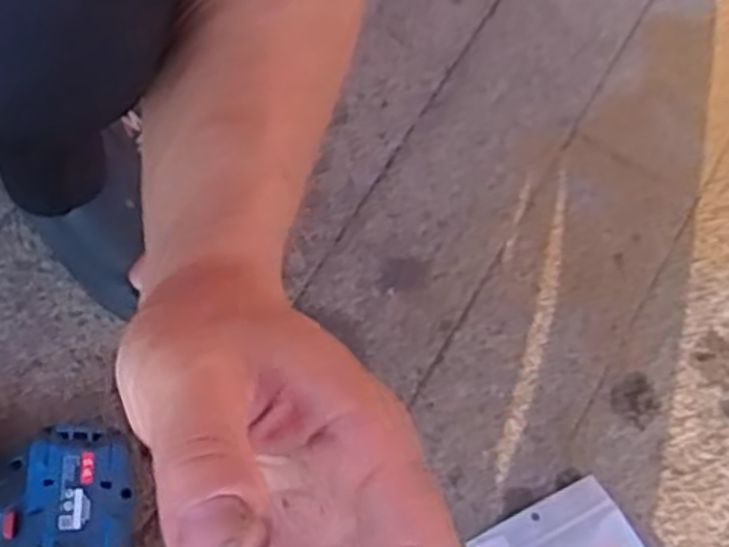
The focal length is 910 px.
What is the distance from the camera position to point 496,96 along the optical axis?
717 millimetres

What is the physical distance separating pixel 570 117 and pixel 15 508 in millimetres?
478

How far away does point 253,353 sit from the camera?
0.746 feet

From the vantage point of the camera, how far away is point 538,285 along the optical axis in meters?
0.66

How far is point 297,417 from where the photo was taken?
0.742 feet

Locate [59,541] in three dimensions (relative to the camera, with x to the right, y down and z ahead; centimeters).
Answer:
(-16.7, 14.7, 47.0)

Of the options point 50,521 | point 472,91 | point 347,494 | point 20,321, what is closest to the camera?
point 347,494

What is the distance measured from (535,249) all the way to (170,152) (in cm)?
40.0

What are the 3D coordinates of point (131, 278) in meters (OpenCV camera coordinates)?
(-0.151, 0.003, 0.575)

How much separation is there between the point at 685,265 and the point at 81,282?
41.8cm

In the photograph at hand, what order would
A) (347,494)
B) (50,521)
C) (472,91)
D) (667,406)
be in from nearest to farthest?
(347,494) < (50,521) < (667,406) < (472,91)

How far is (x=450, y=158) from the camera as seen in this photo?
2.259ft

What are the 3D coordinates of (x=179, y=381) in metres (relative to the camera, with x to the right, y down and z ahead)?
(-0.044, 0.025, 0.210)

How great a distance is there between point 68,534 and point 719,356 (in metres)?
0.44

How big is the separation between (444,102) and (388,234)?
11.9 centimetres

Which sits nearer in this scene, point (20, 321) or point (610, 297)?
point (20, 321)

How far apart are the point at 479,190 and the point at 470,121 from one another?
2.17 inches

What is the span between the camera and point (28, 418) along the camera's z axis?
551 millimetres

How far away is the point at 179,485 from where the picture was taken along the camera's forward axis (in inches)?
7.61

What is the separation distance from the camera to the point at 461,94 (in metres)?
0.71

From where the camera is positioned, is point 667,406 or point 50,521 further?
point 667,406

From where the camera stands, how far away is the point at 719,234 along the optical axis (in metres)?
0.70

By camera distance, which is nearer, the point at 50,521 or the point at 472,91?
the point at 50,521
